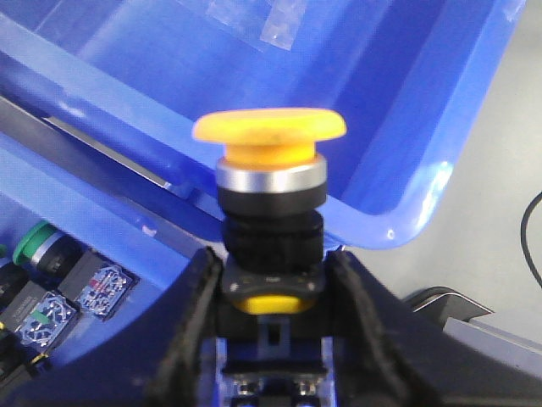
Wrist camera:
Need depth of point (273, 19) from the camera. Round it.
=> approximately 15 in
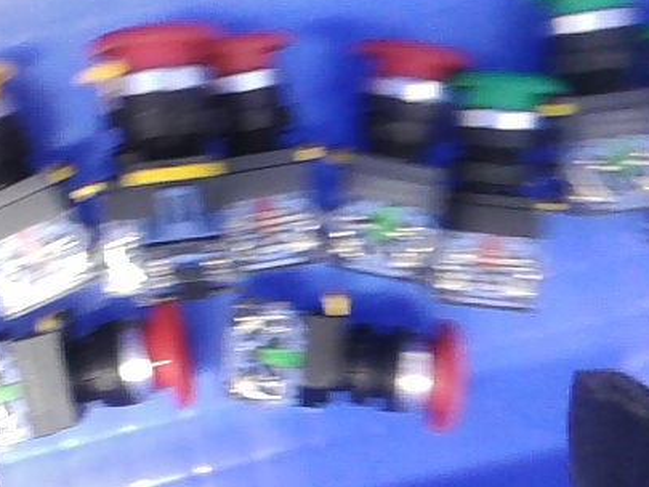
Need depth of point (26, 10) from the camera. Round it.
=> approximately 10 in
